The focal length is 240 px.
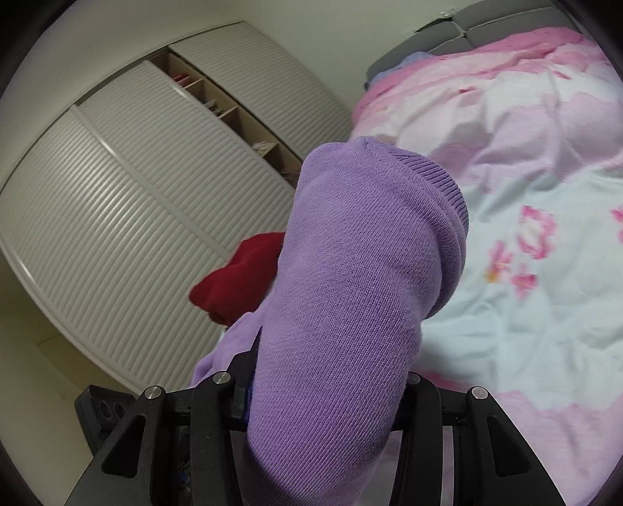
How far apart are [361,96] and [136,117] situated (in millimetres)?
1851

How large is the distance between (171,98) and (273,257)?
151.8 cm

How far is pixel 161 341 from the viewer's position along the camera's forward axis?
0.999 meters

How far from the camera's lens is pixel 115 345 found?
2.748 ft

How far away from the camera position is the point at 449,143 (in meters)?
0.290

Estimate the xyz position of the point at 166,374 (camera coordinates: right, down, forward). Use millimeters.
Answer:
(-768, 548, 984)

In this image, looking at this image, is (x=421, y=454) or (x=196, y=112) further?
(x=196, y=112)

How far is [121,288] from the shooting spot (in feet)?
2.958

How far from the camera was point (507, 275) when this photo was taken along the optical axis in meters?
0.208

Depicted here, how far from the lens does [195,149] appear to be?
1.196 meters

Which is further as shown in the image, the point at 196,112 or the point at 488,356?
the point at 196,112

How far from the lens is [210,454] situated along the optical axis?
0.042m

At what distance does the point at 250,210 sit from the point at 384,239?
1.424m

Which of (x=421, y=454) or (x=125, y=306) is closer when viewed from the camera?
(x=421, y=454)

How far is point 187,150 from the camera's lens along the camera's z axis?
116.7 centimetres

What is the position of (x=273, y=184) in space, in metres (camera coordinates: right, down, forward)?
(-0.271, -0.549, 1.498)

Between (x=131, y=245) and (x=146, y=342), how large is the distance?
0.498 meters
